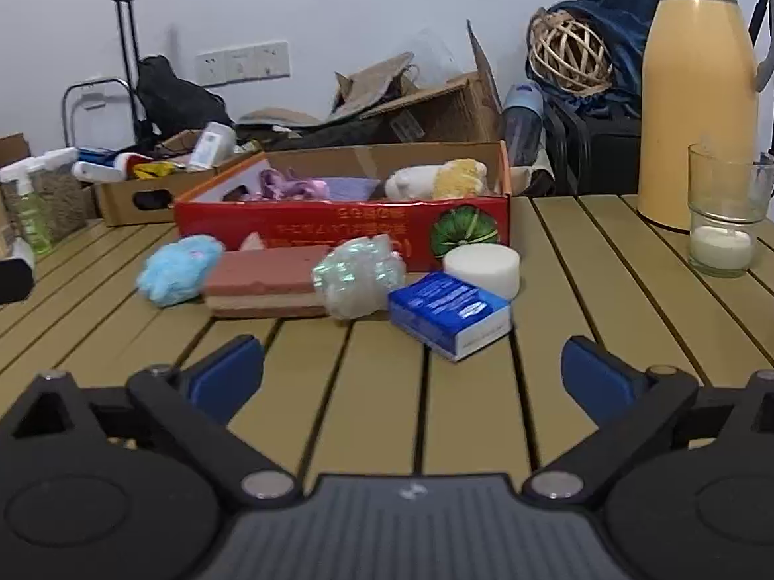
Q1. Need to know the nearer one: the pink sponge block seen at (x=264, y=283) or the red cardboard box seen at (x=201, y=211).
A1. The pink sponge block

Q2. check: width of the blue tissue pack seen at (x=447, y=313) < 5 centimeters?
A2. No

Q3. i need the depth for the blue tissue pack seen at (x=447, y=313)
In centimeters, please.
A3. 31.9 centimeters

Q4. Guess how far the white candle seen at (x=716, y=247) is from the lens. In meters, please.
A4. 0.371 meters

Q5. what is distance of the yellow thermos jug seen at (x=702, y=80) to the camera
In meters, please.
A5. 0.412 meters

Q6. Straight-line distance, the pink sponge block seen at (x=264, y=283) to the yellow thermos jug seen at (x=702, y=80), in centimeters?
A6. 44.3 centimeters

